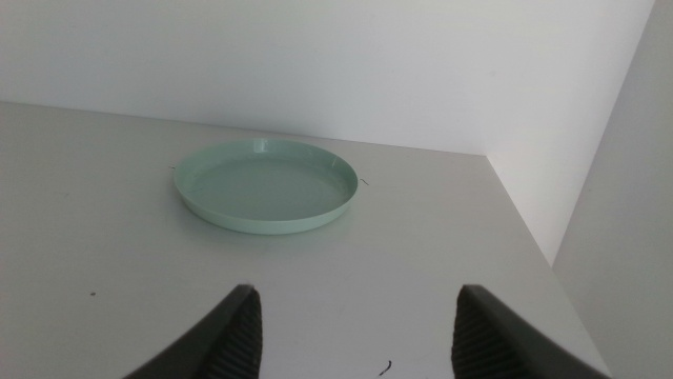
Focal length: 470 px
Q1. left or right of the gripper, the pale mint green bowl near [263, 185]?
A1. Left.

Q2. tcp to the pale mint green bowl near [263, 185] along the approach axis, how far
A2. 36.9 centimeters.

